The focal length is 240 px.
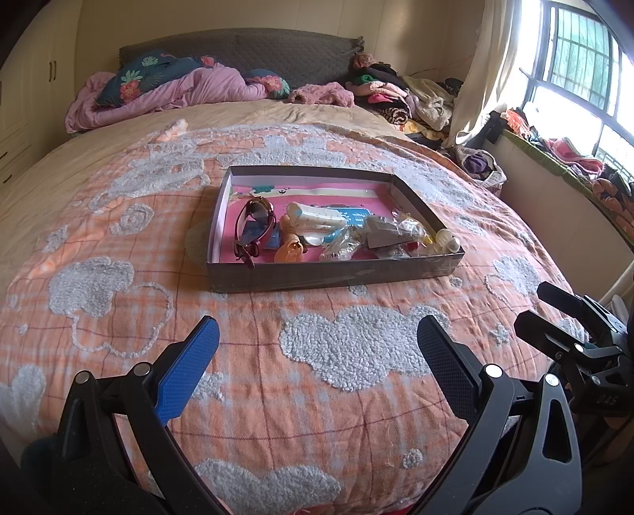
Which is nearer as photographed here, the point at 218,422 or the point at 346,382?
the point at 218,422

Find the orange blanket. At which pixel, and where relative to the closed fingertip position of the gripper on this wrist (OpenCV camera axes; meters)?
(277, 396), offset (-0.031, 0.078, 0.036)

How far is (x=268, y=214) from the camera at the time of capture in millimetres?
252

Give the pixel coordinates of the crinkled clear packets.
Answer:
(340,246)

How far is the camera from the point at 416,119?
150.8cm

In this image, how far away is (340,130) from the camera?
756 millimetres

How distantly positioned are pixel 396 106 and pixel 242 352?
5.865 feet

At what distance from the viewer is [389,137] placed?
806 millimetres

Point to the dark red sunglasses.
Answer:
(253, 226)

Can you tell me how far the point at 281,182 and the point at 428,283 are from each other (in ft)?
0.91

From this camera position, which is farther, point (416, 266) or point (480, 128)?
point (480, 128)

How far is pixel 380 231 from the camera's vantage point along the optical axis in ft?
0.91

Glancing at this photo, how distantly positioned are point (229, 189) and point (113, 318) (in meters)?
0.26

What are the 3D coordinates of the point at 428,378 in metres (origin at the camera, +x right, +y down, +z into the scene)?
(0.106, 0.119, 0.191)

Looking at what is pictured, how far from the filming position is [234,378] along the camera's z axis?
171 mm

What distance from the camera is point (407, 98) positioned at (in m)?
1.44

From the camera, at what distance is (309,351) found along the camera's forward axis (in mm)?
201

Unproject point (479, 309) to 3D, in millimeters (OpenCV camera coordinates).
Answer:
(209, 74, 256)

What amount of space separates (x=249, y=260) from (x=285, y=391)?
4.59 inches

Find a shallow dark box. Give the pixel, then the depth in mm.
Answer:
(333,273), 238 mm

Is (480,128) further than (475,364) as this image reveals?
Yes
